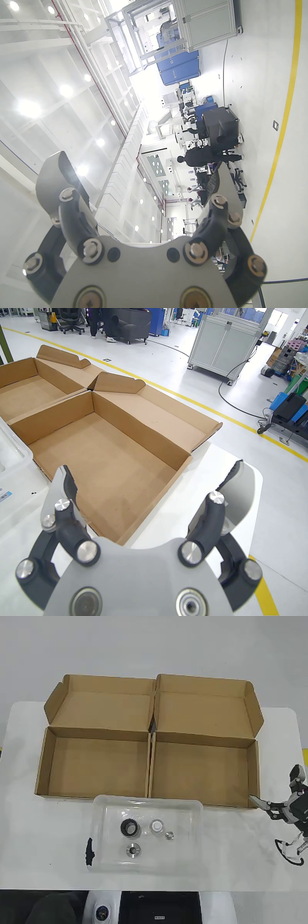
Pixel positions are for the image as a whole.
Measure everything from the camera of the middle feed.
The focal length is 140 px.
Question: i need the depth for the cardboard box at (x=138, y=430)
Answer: Roughly 0.353 m.

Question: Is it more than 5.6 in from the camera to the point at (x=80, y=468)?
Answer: yes

